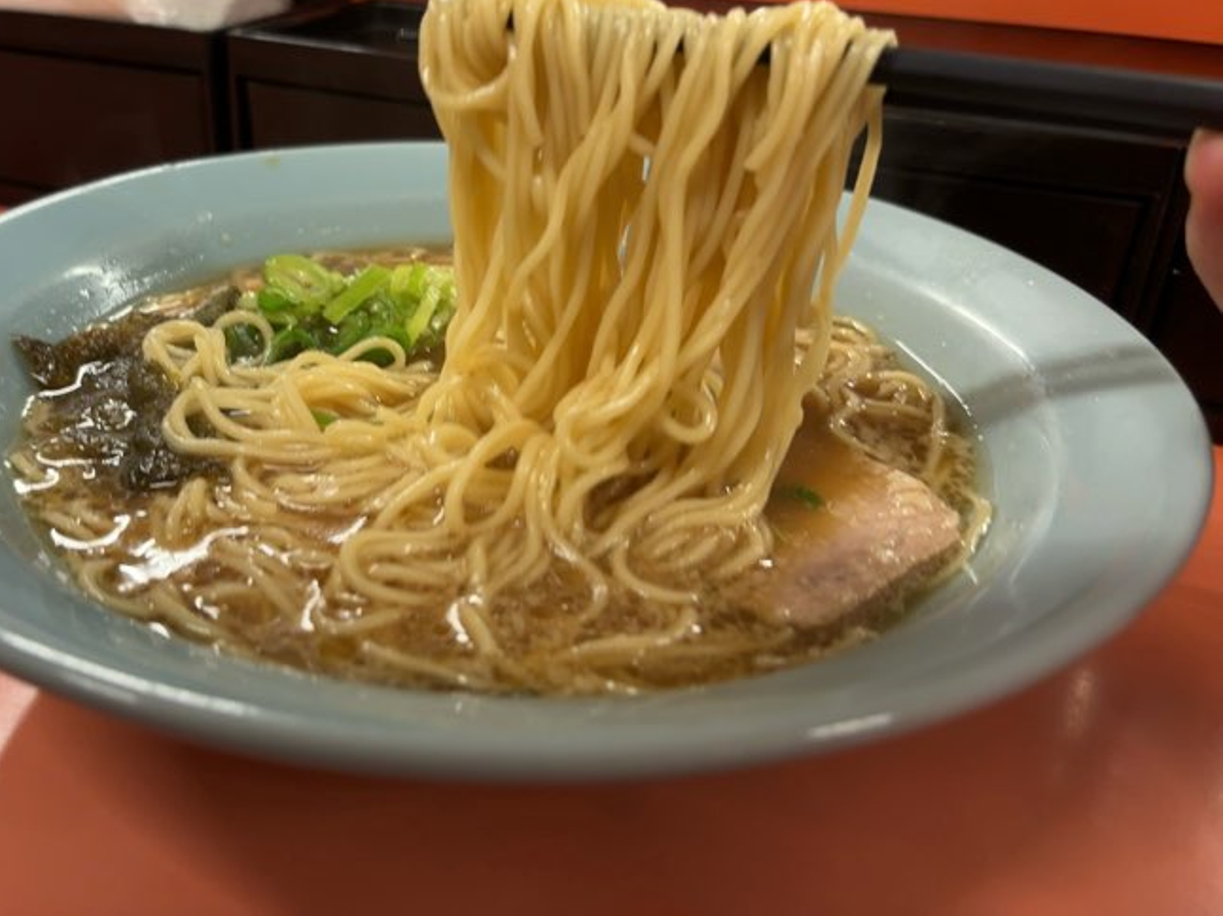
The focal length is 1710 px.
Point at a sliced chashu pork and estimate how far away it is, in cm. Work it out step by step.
Location: (847, 536)
Opposite edges: (741, 604), (926, 487)
Size in pixels = √((926 - 741)² + (604 - 487)²) = 219 px
Actual size ≈ 3.7 cm
Distance from the camera = focal length · actual size / size in pixels = 1710 · 3.7 / 219 = 28.9 cm
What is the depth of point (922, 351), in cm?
34.6
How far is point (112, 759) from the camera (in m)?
0.257
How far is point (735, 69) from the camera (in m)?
0.284
